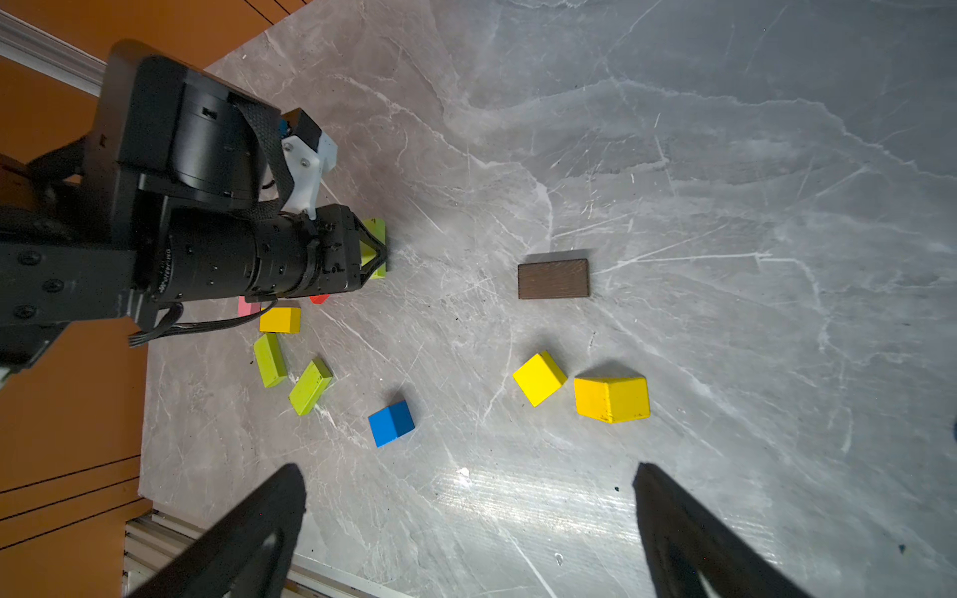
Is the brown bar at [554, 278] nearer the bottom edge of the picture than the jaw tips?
No

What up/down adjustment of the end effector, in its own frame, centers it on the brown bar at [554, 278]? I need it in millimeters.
34 mm down

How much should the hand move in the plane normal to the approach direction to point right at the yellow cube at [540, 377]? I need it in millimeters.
61 mm right, 95 mm down

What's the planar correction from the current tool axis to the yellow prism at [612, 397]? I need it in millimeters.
111 mm right, 93 mm down

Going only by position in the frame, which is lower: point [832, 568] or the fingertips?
Point [832, 568]

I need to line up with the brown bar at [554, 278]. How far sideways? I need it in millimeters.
77 mm right

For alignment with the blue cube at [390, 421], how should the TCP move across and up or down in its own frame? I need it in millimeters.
74 mm left, 171 mm down

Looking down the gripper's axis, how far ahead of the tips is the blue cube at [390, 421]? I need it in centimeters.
Approx. 18.1 cm

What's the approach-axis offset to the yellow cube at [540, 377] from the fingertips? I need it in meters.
Approx. 0.151 m

